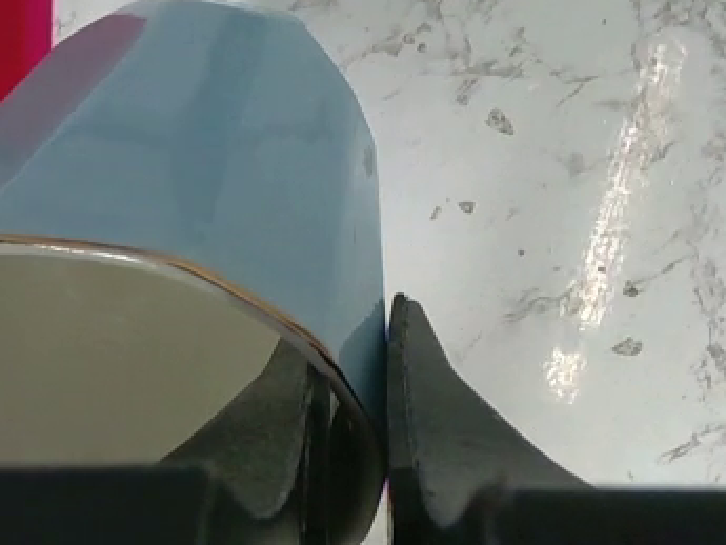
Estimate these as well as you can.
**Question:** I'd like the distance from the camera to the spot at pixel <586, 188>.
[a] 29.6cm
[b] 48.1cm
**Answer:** [a] 29.6cm

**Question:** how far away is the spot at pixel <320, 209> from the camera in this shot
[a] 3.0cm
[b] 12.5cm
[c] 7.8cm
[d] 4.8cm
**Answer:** [b] 12.5cm

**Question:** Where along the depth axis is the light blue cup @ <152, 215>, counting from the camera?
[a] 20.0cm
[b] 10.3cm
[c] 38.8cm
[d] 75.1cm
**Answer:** [b] 10.3cm

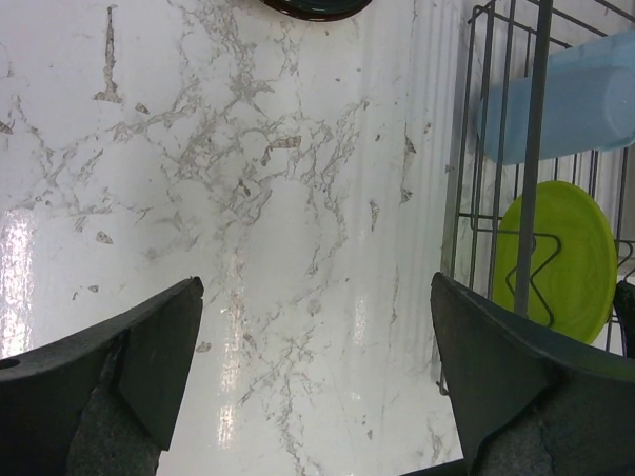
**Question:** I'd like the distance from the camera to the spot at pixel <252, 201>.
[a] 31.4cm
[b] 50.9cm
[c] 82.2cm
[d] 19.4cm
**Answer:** [a] 31.4cm

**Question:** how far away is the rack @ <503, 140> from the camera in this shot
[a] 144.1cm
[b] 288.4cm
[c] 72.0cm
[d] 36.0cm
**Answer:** [d] 36.0cm

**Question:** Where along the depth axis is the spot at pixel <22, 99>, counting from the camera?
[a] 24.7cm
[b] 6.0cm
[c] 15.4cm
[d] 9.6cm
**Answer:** [a] 24.7cm

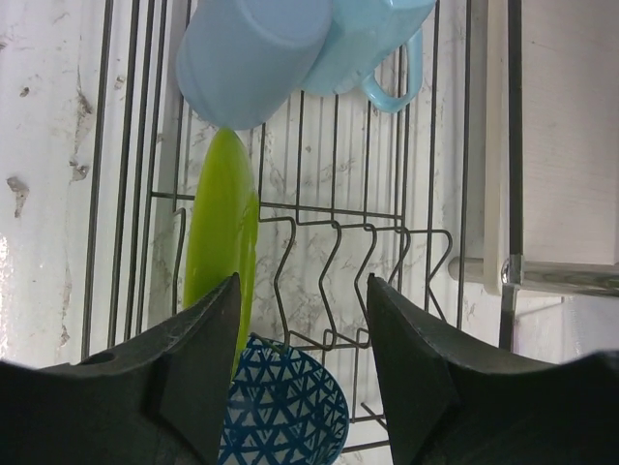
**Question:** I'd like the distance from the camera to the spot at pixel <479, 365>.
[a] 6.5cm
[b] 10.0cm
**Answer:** [a] 6.5cm

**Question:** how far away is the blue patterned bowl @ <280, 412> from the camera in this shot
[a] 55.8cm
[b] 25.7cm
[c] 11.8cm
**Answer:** [b] 25.7cm

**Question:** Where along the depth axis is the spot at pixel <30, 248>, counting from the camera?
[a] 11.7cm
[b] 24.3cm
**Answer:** [b] 24.3cm

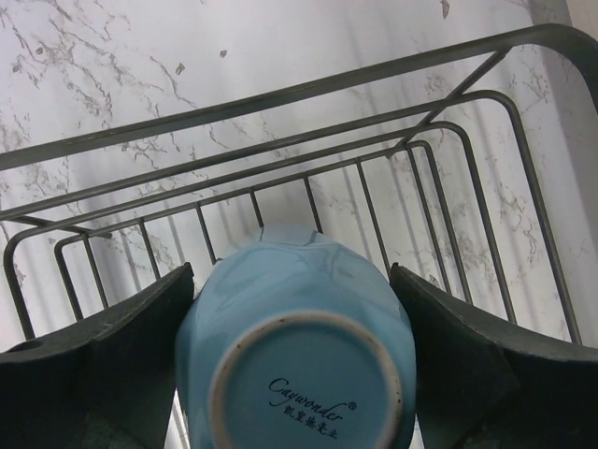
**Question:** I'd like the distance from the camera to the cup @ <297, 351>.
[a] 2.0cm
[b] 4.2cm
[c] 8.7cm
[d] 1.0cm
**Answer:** [c] 8.7cm

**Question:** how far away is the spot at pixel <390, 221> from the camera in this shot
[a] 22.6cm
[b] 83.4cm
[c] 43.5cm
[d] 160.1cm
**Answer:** [a] 22.6cm

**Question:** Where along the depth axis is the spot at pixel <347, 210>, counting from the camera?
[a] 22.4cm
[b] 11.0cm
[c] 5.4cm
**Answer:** [a] 22.4cm

